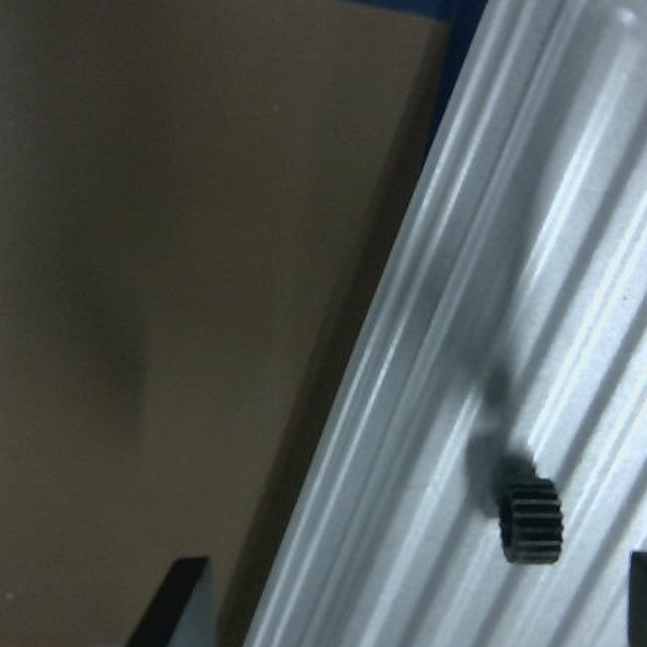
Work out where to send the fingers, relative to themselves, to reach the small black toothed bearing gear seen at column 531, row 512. Right 3.1cm / up 0.8cm / forward 1.7cm
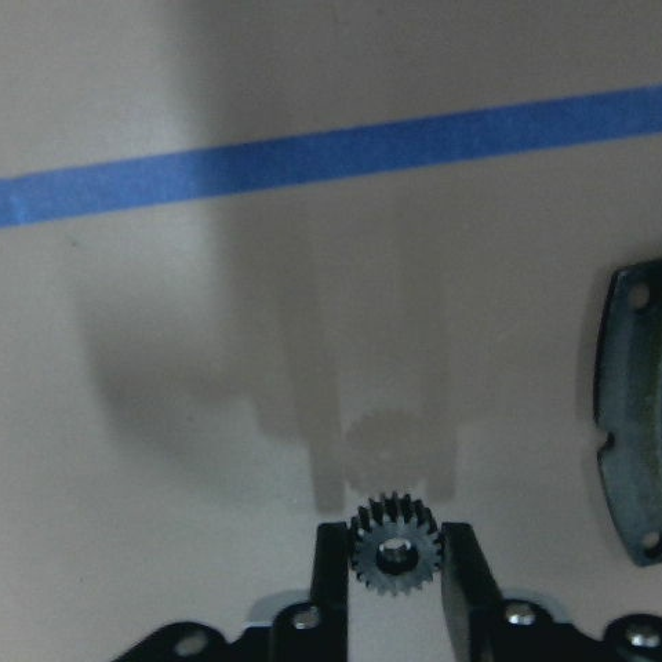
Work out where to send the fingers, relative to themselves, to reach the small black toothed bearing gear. Left 0.1cm / up 1.3cm / back 1.1cm
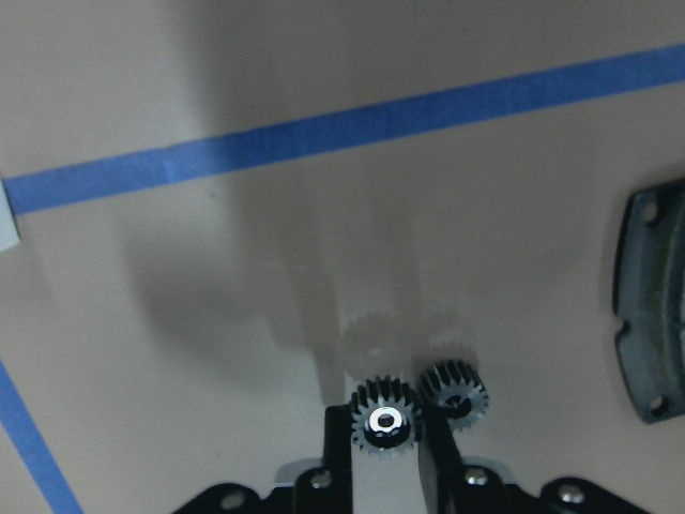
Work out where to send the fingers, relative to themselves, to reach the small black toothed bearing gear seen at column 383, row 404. Left 0.1cm / up 1.4cm / back 0.8cm
